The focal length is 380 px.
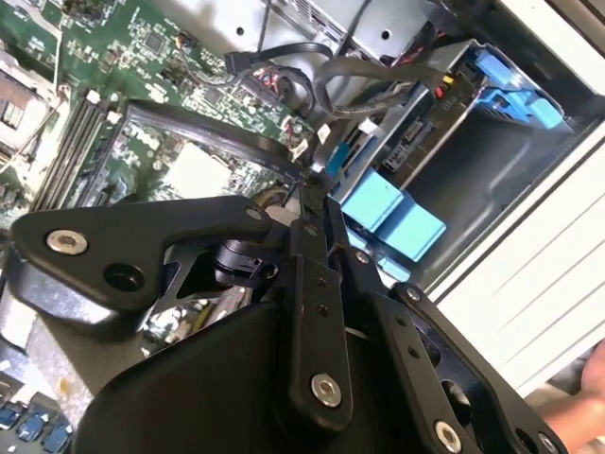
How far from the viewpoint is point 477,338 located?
406mm

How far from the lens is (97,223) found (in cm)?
7.6

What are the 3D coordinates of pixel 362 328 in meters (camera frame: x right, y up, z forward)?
(0.016, -0.026, 0.096)

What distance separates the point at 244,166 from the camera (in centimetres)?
32.5

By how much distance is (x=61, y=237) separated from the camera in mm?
69

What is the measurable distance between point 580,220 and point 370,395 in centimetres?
37.7

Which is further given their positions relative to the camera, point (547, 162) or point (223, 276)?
point (547, 162)

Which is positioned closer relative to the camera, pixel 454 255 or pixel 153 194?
pixel 454 255

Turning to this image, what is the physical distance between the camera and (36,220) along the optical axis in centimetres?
6.9

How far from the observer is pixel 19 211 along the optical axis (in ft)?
1.134

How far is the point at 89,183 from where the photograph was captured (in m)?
0.325

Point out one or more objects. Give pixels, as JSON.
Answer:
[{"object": "black disk wire", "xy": [216, 123]}]

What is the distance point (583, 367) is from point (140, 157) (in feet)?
2.264

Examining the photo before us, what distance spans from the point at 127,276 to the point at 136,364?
0.017 m

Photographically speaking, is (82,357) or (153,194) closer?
(82,357)

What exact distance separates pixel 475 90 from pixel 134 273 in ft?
0.569

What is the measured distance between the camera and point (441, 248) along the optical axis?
0.714 ft

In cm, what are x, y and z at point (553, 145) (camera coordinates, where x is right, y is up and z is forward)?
(12.7, 4.1, 18.6)
